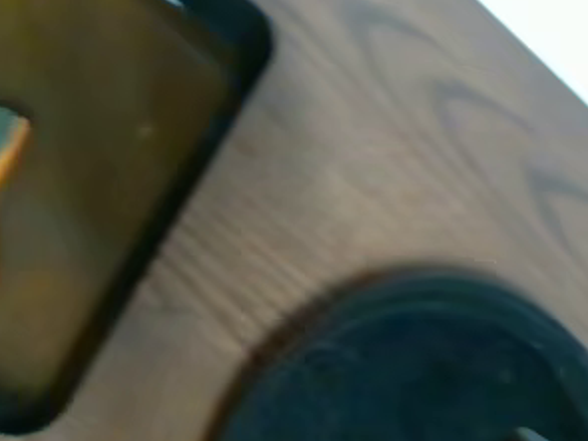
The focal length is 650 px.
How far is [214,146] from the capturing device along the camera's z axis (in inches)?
15.57

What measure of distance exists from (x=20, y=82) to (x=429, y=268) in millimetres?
289

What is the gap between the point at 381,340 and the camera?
42.0cm

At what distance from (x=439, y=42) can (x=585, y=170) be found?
6.54 inches

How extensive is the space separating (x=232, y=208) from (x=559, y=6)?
0.304 m

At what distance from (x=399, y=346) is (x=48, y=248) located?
22.8 cm

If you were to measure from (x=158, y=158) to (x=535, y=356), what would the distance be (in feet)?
0.991

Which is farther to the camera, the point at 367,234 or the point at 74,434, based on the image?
the point at 367,234

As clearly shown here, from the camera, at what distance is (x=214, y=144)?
0.395 m

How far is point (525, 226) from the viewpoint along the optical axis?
506 mm

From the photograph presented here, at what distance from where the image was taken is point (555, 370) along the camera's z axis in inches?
18.90

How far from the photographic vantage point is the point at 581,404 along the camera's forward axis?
19.09 inches

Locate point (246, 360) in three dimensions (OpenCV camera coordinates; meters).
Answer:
(-0.029, 0.082, 0.380)

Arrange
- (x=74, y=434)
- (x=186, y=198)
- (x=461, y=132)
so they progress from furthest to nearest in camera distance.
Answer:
(x=461, y=132), (x=186, y=198), (x=74, y=434)

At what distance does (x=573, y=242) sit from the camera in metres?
0.527

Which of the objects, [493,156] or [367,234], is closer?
[367,234]

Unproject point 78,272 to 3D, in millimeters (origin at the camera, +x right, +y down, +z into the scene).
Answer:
(-117, 28, 342)

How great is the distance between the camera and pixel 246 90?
41.1 cm

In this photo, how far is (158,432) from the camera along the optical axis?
34.8 centimetres

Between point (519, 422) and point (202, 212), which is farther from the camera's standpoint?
point (519, 422)

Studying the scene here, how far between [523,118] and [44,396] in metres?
0.409

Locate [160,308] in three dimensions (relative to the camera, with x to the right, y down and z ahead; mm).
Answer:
(-76, 50, 362)

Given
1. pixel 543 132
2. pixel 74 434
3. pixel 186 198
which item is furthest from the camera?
pixel 543 132
